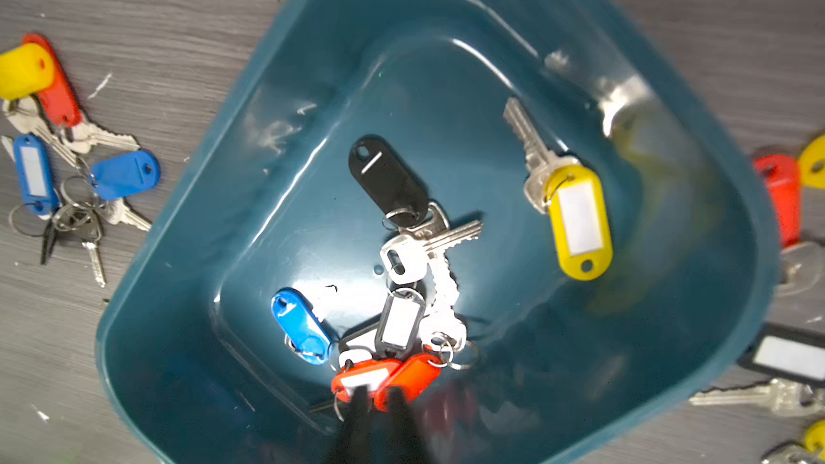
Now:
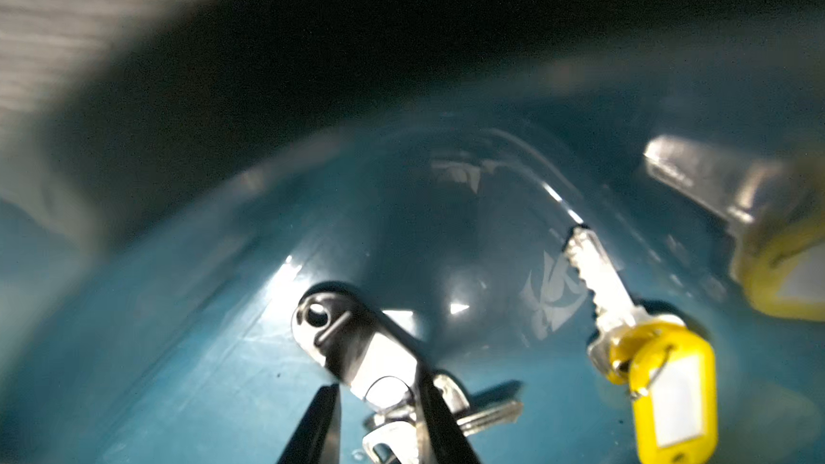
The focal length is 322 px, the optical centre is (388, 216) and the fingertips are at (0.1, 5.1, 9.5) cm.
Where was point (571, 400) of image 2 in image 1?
[515, 232]
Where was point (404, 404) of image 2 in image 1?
[411, 224]
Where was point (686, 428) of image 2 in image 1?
[590, 242]
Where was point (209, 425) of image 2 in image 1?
[292, 238]
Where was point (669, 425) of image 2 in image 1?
[577, 237]
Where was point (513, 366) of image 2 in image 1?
[477, 203]
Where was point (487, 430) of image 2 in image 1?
[460, 244]
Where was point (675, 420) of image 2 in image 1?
[581, 234]
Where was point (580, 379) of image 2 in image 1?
[521, 212]
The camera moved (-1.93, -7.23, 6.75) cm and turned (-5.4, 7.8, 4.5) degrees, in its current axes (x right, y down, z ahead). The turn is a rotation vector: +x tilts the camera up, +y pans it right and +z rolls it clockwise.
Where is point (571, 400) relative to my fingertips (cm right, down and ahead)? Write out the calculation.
Same point in image 1: (515, 232)
Lens distortion: small
With the camera's turn undone = (515, 232) rotated by (5.4, -7.8, -4.5) degrees = (466, 194)
Disparity in y = 194 − 400 = -206 px
Pixels from centre = 194 − 216 = -22 px
Depth = (focal length × move down − pixels from centre × move ahead) / disparity = (322 × (-7.23) − (-22) × 6.75) / (-206) = (-2328.06 − (-148.5)) / (-206) = -2179.56 / (-206) = 10.6 cm
Right of the camera ≈ 6.0 cm
Down from the camera ≈ 5.7 cm
From the fingertips = (right, down, depth) − fingertips = (6.0, 5.7, 10.6) − (0.1, 5.1, 9.5) = (5.9, 0.6, 1.1) cm
Would the fingertips close on that exact spot? no
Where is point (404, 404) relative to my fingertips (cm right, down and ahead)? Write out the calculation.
Same point in image 1: (411, 224)
Lens distortion: small
With the camera's turn undone = (411, 224) rotated by (5.4, -7.8, -4.5) degrees = (366, 193)
Disparity in y = 193 − 404 = -211 px
Pixels from centre = 193 − 216 = -23 px
Depth = (focal length × move down − pixels from centre × move ahead) / disparity = (322 × (-7.23) − (-23) × 6.75) / (-211) = (-2328.06 − (-155.25)) / (-211) = -2172.81 / (-211) = 10.3 cm
Right of the camera ≈ 0.5 cm
Down from the camera ≈ 5.6 cm
From the fingertips = (right, down, depth) − fingertips = (0.5, 5.6, 10.3) − (0.1, 5.1, 9.5) = (0.4, 0.5, 0.8) cm
Would the fingertips close on that exact spot? yes
